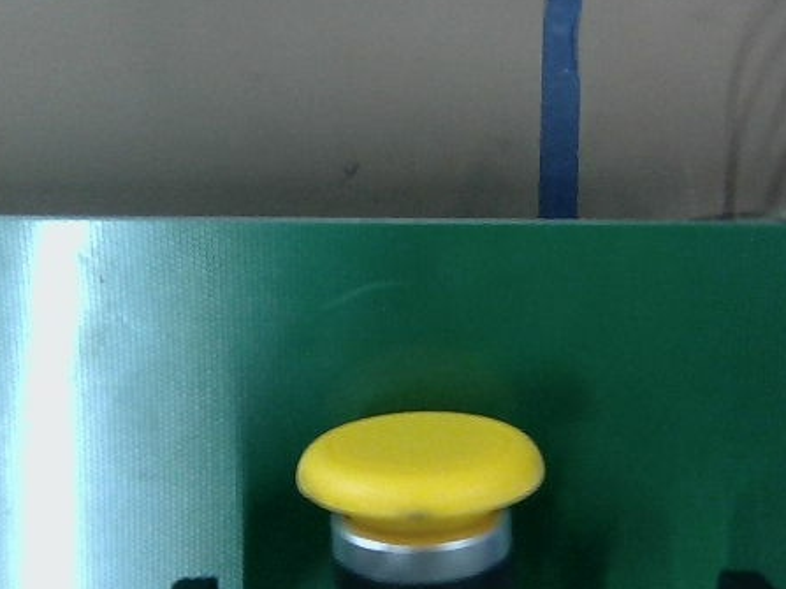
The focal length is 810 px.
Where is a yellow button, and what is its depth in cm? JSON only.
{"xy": [408, 475], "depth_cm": 13.2}
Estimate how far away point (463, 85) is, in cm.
21.8
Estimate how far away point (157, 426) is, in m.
0.154
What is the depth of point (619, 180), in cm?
21.7
